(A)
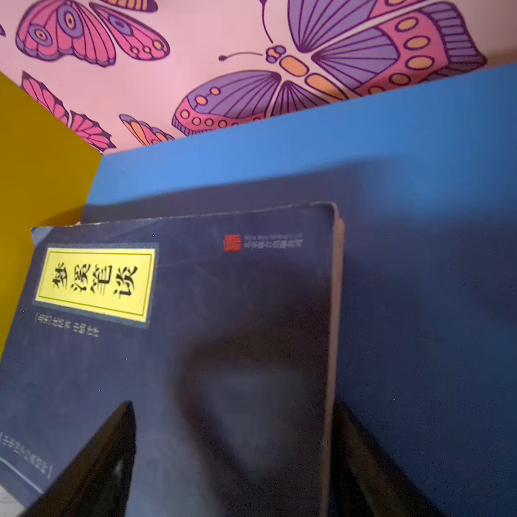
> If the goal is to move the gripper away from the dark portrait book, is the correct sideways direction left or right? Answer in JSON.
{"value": "right"}
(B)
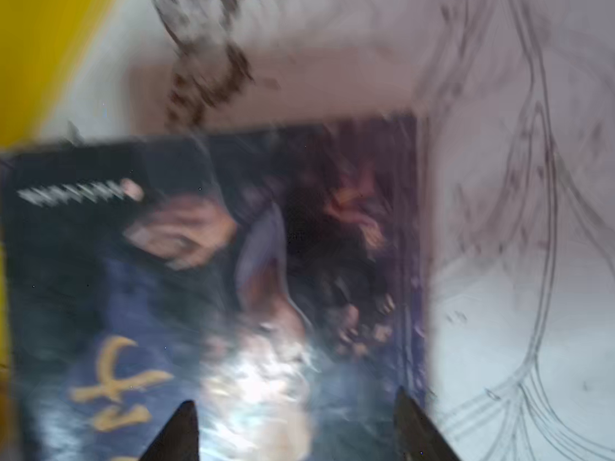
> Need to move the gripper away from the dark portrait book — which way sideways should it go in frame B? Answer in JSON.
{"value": "right"}
